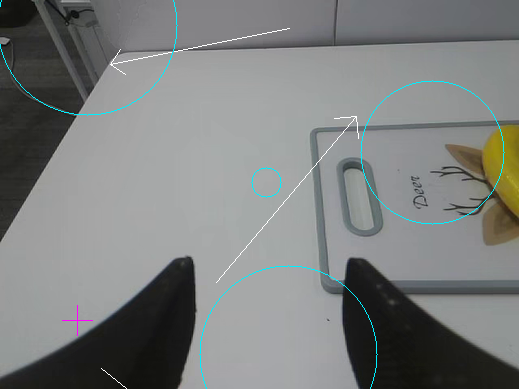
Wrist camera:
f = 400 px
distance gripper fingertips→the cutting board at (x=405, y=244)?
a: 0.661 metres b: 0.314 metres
b: 0.314 metres
